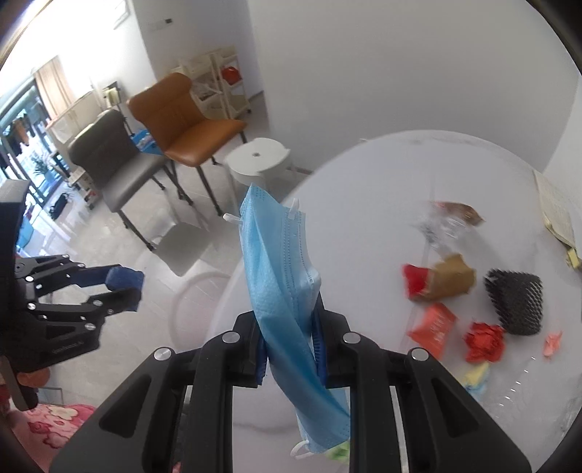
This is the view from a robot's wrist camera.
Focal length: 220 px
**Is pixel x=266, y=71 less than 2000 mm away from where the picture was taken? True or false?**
True.

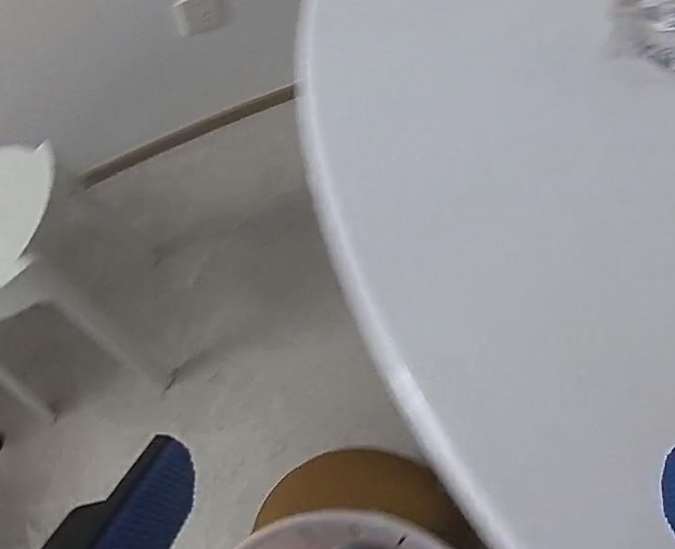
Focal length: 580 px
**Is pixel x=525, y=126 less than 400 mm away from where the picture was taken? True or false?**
True.

